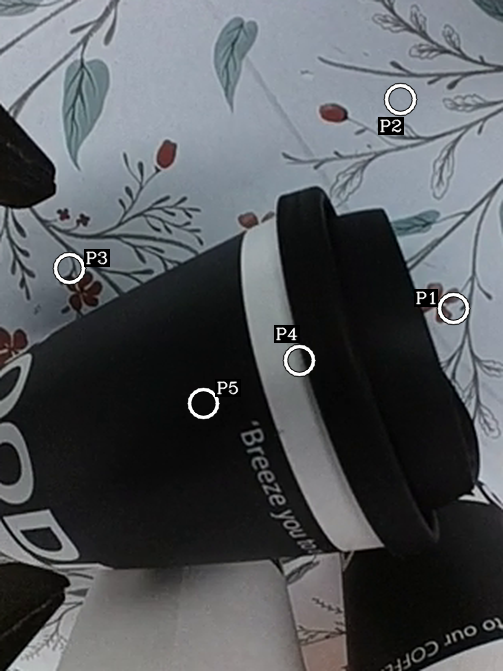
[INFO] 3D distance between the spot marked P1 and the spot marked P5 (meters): 0.11
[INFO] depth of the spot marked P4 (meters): 0.09
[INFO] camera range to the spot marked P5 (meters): 0.10
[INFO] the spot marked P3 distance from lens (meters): 0.16
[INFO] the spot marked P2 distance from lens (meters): 0.14
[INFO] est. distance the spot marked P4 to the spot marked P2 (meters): 0.10
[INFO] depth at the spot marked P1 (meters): 0.17
